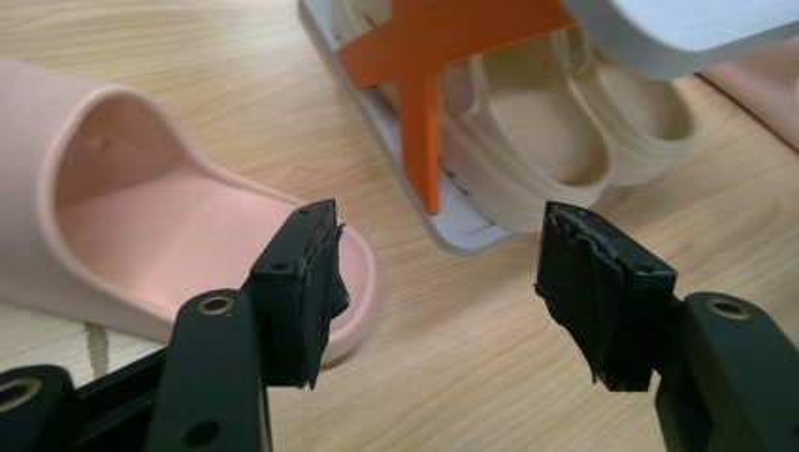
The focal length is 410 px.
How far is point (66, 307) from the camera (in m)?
0.186
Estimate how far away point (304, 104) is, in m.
0.290
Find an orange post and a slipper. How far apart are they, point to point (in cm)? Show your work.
Orange post: pixel (436, 32), depth ≈ 19.9 cm
Slipper: pixel (140, 228), depth ≈ 22.4 cm
Gap in the image plane ≈ 18.7 cm
Depth gap = 22.4 − 19.9 = 2.5 cm
Straight-line distance = √(gap in the image plane² + depth gap²) = √(18.7² + 2.5²) = 18.9 cm
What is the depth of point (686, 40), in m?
0.123
